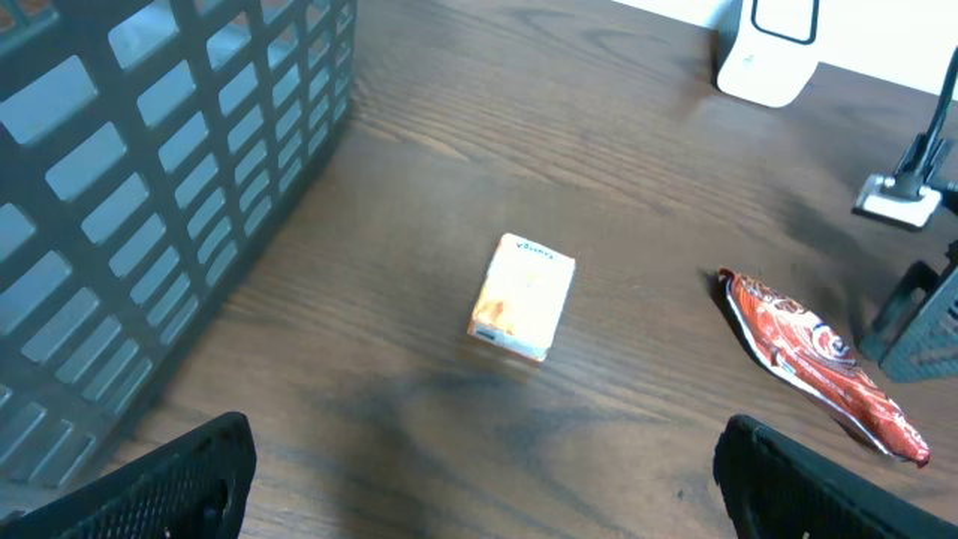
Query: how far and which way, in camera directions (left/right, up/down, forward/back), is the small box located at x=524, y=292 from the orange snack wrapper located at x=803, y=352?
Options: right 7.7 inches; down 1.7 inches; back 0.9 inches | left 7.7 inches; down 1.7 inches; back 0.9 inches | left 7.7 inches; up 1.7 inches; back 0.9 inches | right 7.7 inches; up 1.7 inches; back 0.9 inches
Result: left 7.7 inches; up 1.7 inches; back 0.9 inches
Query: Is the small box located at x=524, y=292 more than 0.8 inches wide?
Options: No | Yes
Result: Yes
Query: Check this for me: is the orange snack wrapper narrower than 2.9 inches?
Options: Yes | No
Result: Yes
